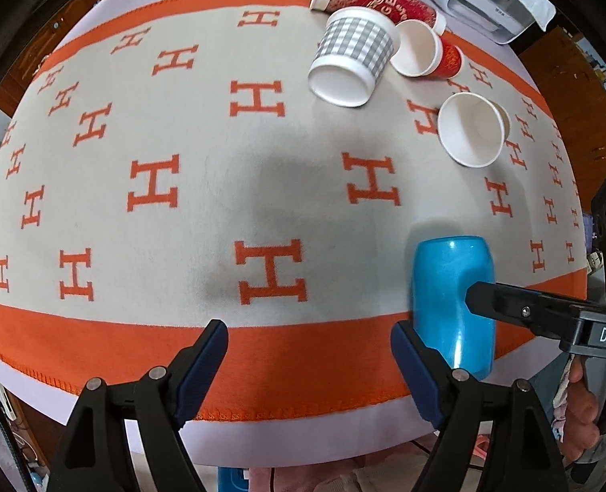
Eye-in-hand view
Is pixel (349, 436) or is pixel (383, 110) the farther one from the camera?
pixel (383, 110)
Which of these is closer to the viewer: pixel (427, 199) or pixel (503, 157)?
pixel (427, 199)
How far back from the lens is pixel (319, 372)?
~163 mm
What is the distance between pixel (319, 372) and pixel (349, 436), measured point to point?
~74 mm
